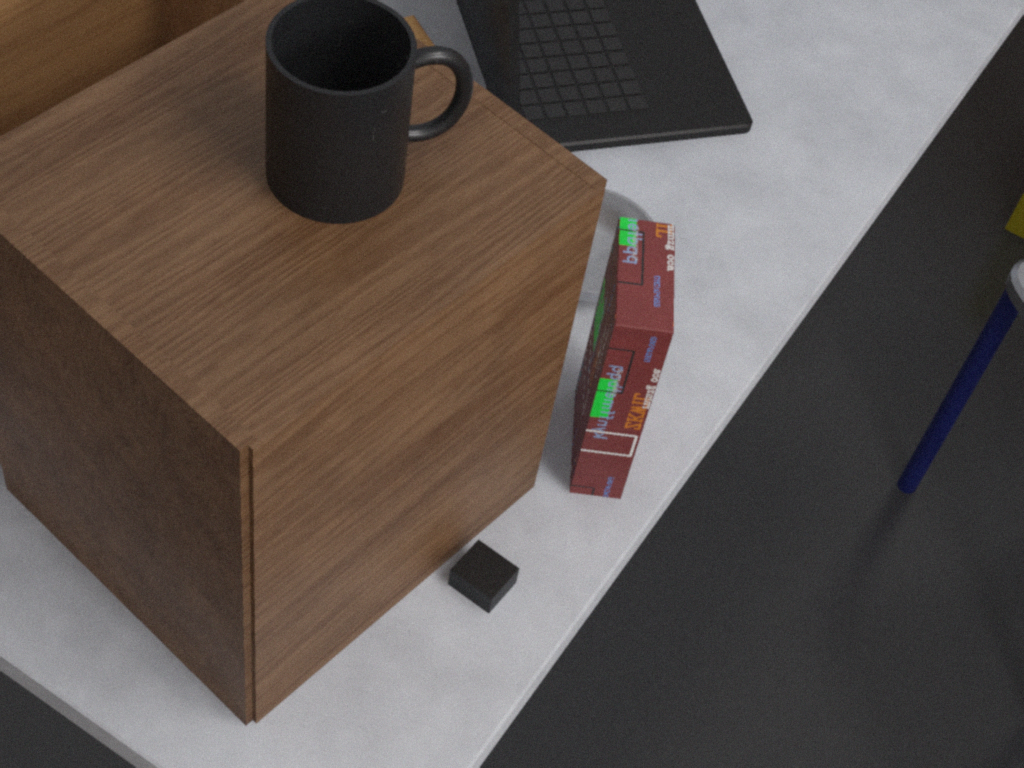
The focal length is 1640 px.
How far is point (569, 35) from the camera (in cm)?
147.4
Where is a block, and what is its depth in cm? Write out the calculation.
Pixel: (483, 576)
Edges: (460, 559), (506, 592)
Apparent size = √((506 - 460)² + (592 - 559)²) = 57 px
True size ≈ 3.9 cm
Distance = focal length · true size / apparent size = 1640 · 3.9 / 57 = 112.2 cm
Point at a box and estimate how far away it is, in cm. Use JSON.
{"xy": [623, 356], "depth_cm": 106.3}
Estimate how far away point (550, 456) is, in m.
1.212
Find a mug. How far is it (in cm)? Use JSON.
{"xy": [349, 131], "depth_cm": 84.6}
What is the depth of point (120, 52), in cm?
113.9
